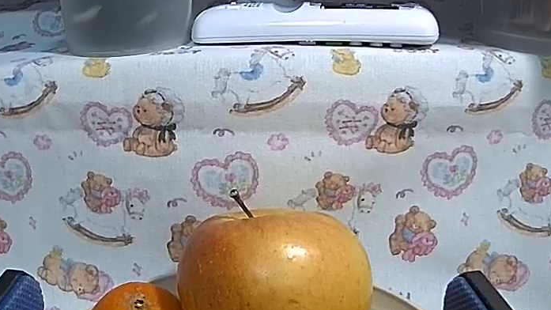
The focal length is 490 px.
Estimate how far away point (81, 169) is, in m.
0.264
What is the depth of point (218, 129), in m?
0.258
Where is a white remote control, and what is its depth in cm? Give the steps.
Pixel: (250, 19)
Endpoints: (194, 20), (436, 23)
Apparent span = √((436 - 194)² + (23 - 20)²) = 242 px
Real span ≈ 13.7 cm
Depth = focal length · real span / apparent span = 490 · 13.7 / 242 = 27.7 cm
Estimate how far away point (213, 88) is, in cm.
25.1
